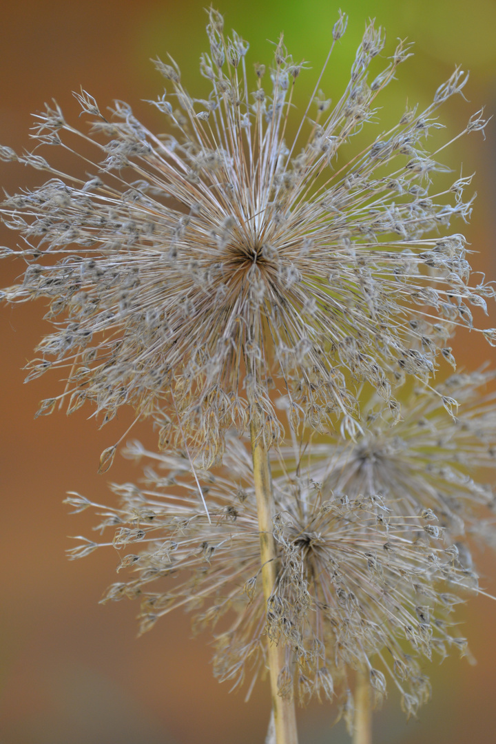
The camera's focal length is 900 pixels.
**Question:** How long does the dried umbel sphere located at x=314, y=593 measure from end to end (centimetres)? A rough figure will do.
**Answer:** Measured end to end, the dried umbel sphere located at x=314, y=593 is approximately 14 cm.

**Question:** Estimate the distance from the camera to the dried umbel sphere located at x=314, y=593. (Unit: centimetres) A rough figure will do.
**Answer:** The camera is separated from the dried umbel sphere located at x=314, y=593 by 31 cm.

